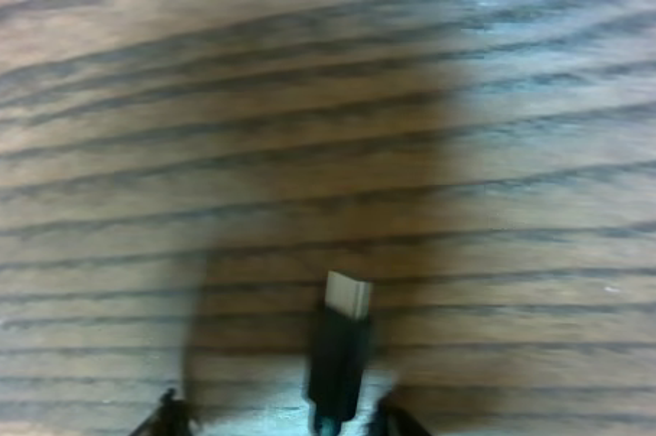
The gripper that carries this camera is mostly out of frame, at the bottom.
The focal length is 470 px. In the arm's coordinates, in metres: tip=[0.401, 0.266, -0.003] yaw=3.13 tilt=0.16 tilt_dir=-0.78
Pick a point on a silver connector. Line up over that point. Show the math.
Silver connector: at (346, 289)
Going straight down, the gripper lands at: (297, 413)
Offset right in the image ≈ 0.009 m
Offset up in the image ≈ 0.029 m
Image right, in the arm's axes = (cos(yaw), sin(yaw)) = (cos(3.13), sin(3.13)) = (-1.000, 0.012)
Image up, in the arm's axes = (-sin(yaw), cos(yaw)) = (-0.012, -1.000)
Move = offset right · image right + offset up · image up = 0.009 · (-1.000, 0.012) + 0.029 · (-0.012, -1.000) = (-0.009, -0.029) m
New position = tip + move = (0.401, 0.266) + (-0.009, -0.029) = (0.392, 0.237) m
Length of the move = √((-0.009)² + (-0.029)²) = 0.030 m
Lined up already (within 0.02 m)? 0.030 ≥ 0.02, so no
